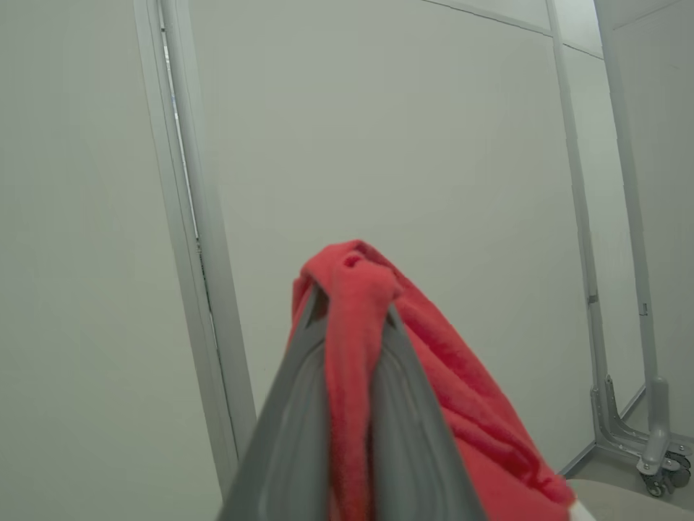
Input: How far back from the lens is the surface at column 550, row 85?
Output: Around 890 mm.
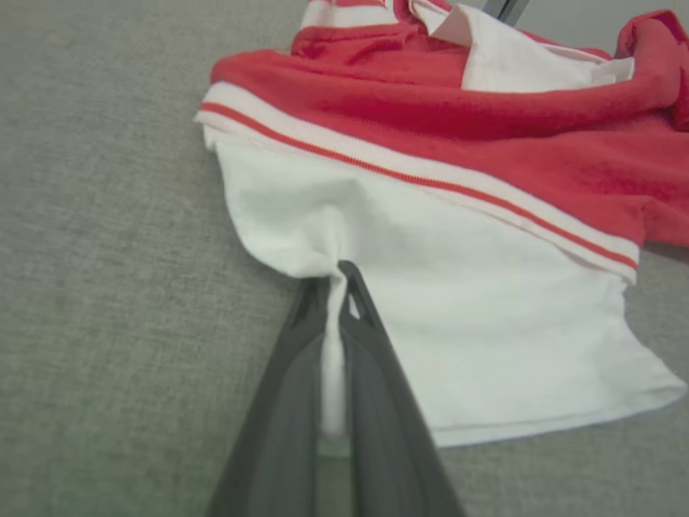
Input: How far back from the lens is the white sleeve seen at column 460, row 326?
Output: Around 111 mm.
